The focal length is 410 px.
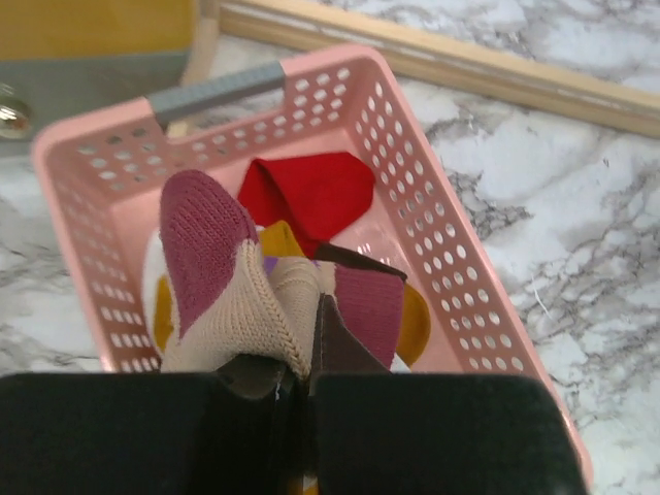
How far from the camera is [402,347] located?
0.897 ft

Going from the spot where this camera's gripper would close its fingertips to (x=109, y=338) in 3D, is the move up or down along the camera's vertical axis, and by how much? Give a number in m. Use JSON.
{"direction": "down", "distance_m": 0.024}

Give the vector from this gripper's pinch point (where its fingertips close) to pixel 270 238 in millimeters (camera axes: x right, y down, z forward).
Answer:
(-27, -26, 71)

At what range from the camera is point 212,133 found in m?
0.264

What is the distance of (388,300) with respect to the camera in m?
0.223

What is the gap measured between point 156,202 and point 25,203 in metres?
0.087

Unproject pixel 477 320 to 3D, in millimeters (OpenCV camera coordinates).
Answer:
(94, 44, 263)

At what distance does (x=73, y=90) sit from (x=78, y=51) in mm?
33

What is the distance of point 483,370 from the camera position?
27.8 centimetres

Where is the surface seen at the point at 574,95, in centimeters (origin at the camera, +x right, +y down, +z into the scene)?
(21.1, -13.7, 34.9)

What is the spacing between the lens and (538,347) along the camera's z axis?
0.323m

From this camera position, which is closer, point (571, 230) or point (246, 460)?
point (246, 460)

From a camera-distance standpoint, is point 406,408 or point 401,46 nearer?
point 406,408

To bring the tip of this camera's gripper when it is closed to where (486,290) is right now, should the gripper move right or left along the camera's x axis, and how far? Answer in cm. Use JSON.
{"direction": "right", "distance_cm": 9.9}

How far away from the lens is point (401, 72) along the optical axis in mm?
355

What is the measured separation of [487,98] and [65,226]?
35.0cm

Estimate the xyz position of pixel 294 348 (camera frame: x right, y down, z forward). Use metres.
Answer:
(-0.009, 0.022, 0.091)

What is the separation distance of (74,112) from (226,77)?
0.103 meters

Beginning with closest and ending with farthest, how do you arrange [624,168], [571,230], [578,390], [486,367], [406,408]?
1. [406,408]
2. [486,367]
3. [578,390]
4. [571,230]
5. [624,168]

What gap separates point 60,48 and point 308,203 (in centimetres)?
16.3

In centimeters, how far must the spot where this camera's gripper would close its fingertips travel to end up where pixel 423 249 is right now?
16.1

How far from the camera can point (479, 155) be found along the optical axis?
0.356m

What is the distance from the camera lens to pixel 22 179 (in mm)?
282

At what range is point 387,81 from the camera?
25.6cm

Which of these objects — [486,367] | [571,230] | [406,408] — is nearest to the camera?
[406,408]

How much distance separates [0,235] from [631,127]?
53.7cm

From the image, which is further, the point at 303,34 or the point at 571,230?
the point at 571,230
